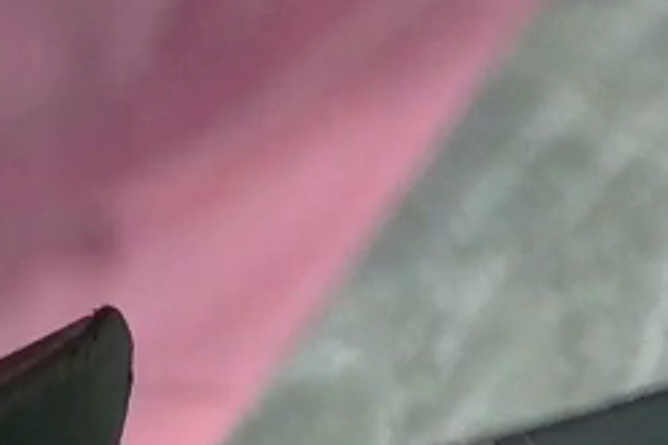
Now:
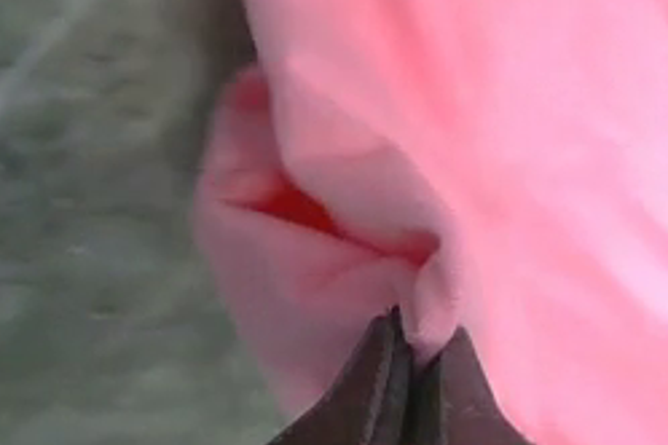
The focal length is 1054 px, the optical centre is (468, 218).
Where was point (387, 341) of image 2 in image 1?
on the gripper
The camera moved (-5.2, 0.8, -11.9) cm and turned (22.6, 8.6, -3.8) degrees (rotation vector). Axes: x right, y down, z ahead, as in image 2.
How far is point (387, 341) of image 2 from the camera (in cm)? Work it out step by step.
In image 1: it moves with the camera, so can't triangulate
Estimated depth ≈ 13.3 cm
